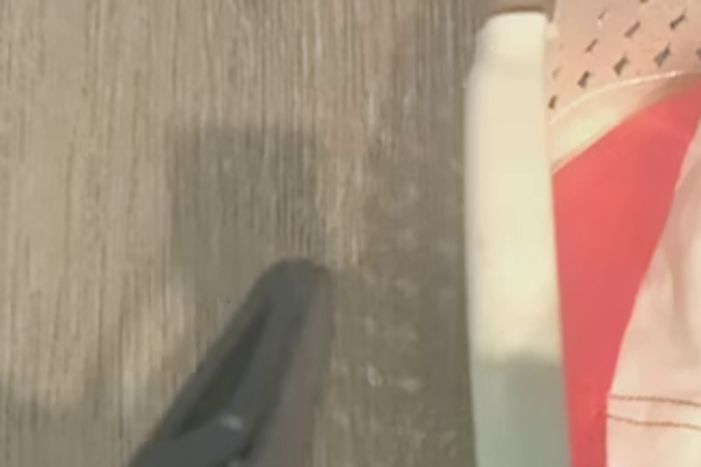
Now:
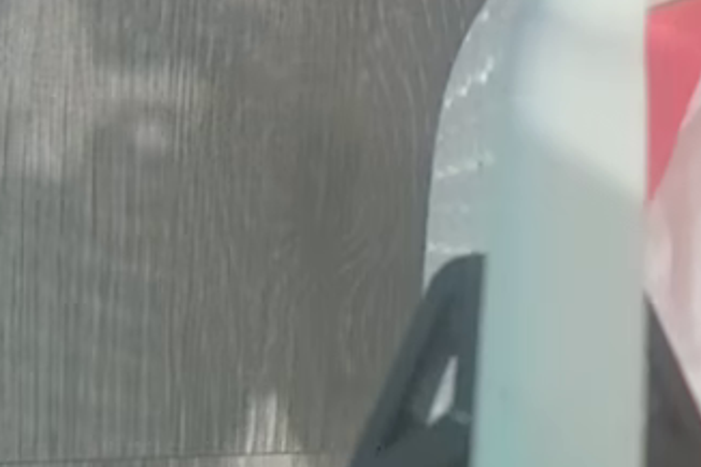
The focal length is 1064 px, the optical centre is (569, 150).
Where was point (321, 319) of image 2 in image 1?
out of view
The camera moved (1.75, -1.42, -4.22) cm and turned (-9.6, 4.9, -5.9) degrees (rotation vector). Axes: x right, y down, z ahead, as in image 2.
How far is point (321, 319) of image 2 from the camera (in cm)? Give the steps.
In image 1: out of view, so can't triangulate
Depth by eye ~ 32.0 cm
